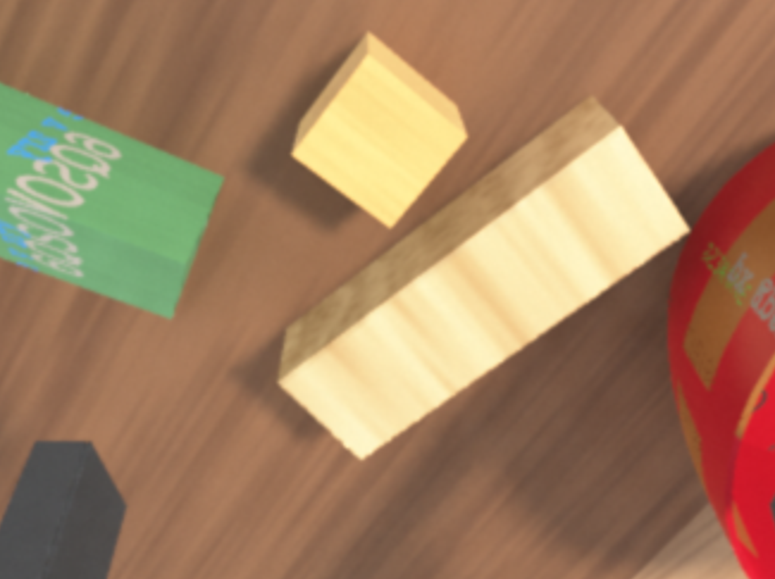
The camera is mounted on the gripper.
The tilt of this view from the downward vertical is 25 degrees.
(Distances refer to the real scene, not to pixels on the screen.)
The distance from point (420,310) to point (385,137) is 3.3 centimeters.
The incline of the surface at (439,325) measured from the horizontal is 0 degrees.
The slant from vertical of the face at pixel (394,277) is 0 degrees.
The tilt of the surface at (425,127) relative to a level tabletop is 0 degrees.
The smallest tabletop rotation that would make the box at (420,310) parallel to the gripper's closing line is 38 degrees.
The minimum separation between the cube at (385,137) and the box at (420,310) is 1.0 centimeters.
